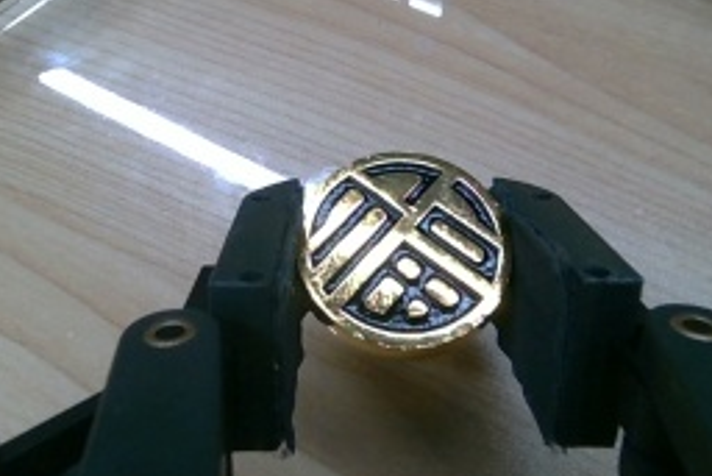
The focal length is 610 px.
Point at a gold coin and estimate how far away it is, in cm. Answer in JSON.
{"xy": [404, 251], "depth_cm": 8.7}
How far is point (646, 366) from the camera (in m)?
0.07
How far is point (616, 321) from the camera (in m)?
0.07
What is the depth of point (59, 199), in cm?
13.7
